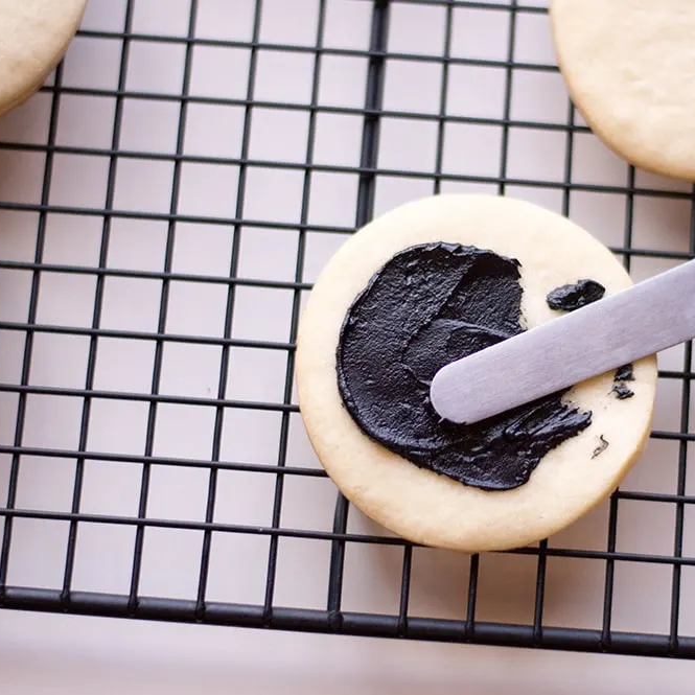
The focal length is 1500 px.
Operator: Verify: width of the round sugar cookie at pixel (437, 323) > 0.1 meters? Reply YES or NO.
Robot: NO
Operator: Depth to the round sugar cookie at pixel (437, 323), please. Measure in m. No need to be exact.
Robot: Approximately 0.31 meters
